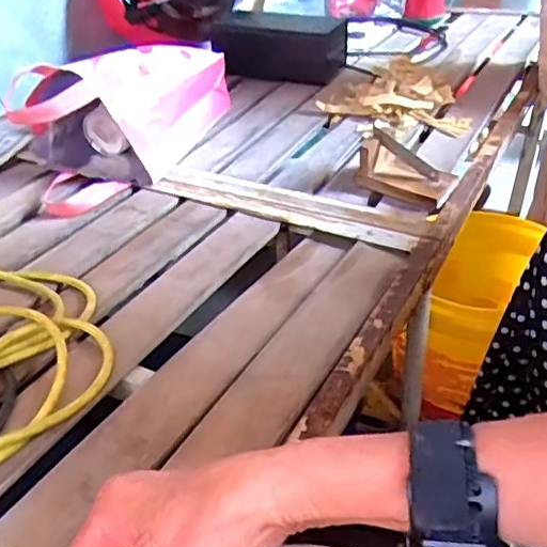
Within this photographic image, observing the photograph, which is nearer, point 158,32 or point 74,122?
point 74,122

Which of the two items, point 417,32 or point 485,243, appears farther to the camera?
point 417,32

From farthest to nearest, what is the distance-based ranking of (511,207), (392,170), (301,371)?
(511,207), (392,170), (301,371)

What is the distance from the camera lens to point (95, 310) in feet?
1.959

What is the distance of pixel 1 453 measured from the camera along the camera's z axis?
44.8cm

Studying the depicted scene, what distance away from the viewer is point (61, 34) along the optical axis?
1.186m

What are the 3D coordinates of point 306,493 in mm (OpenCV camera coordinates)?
(14, 93, 265)

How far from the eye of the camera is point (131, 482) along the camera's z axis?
286 mm

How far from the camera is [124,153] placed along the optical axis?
870 millimetres

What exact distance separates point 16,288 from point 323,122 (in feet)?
1.657

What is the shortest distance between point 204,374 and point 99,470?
0.118m

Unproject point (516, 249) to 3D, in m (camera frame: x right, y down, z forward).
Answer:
(0.369, -0.037, 0.949)

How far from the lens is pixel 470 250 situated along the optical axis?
972mm

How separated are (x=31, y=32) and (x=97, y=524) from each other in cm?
106.5

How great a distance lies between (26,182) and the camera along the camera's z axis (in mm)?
819

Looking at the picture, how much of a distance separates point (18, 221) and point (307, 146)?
0.380m

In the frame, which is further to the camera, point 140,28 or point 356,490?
point 140,28

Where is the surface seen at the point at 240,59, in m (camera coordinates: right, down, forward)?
(-0.055, -0.364, 1.060)

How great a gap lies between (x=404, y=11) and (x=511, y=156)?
0.485 m

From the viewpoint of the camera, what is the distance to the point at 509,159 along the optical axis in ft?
5.137

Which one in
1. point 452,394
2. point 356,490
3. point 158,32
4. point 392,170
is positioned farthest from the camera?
point 158,32

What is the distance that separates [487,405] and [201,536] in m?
0.459

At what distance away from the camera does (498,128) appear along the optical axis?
0.857 m
